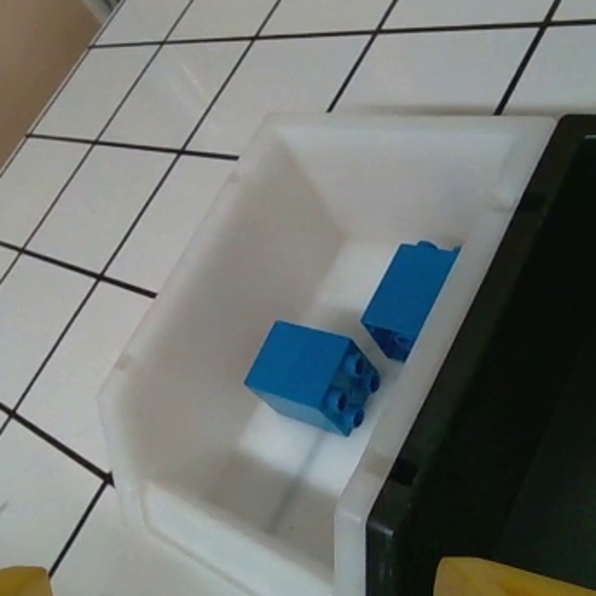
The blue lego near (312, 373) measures 1.9 inches across.
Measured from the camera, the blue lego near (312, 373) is 10.7 inches away.
